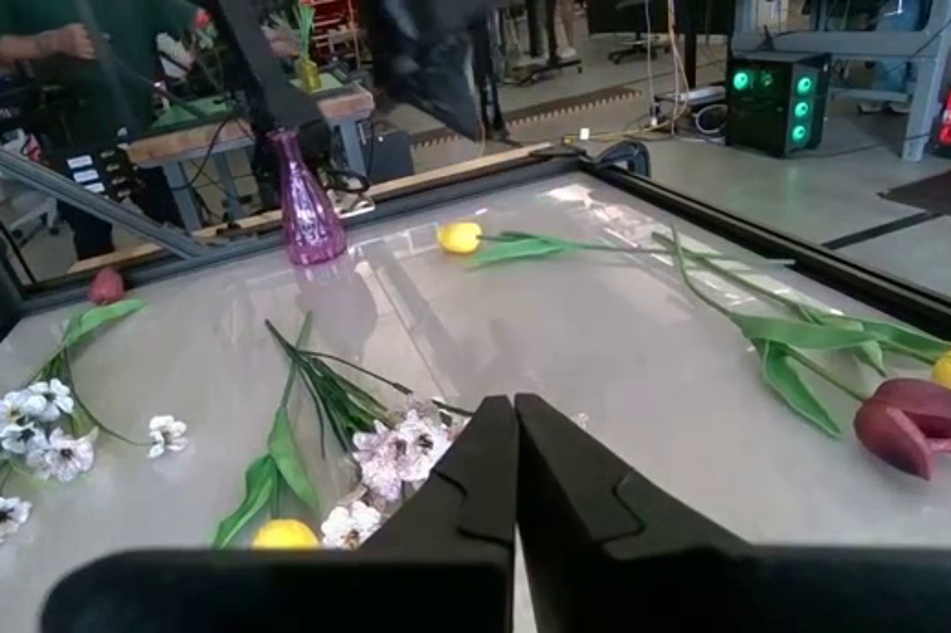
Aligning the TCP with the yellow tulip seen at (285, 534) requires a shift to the left.
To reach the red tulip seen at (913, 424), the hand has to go right.
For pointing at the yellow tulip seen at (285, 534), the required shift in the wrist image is down.
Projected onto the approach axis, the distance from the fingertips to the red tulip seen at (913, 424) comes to fourteen centimetres.
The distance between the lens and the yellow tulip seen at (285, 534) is twenty-eight centimetres.
